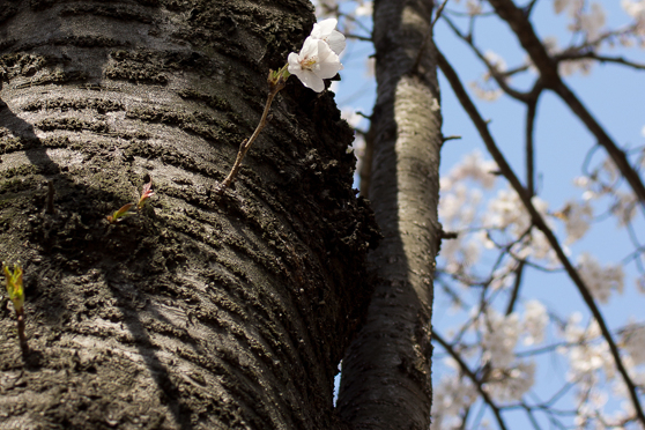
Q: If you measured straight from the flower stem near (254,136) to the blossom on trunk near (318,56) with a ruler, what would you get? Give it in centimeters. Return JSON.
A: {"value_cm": 7.9}
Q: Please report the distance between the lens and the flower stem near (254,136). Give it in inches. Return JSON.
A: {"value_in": 17.3}
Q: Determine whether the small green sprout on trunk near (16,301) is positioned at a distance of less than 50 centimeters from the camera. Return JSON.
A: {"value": true}
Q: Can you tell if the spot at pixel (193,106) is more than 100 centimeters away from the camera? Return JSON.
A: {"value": false}
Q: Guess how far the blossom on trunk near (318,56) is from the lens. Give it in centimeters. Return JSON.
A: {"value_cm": 50.1}
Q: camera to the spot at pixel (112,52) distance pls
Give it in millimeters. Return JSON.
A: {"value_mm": 492}
